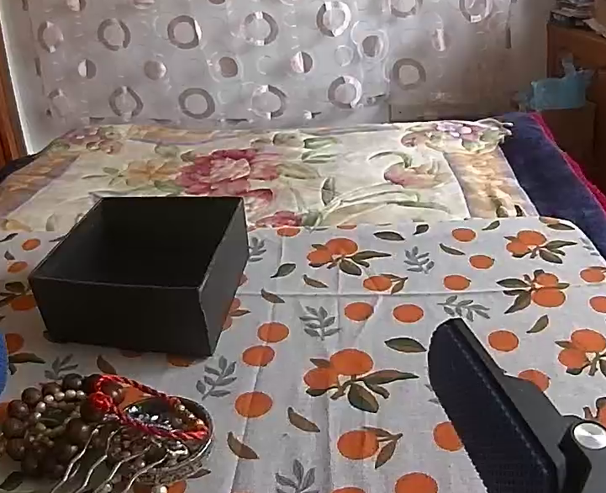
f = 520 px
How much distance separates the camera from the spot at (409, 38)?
Approx. 2.052 m
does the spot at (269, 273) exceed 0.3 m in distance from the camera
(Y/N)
Y
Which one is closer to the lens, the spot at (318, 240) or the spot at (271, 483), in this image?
The spot at (271, 483)
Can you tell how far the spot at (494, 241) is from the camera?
Approx. 0.436 m
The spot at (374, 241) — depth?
Approx. 0.448 m
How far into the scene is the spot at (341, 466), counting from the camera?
Approx. 0.257 m
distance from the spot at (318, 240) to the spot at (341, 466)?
Approx. 0.236 m
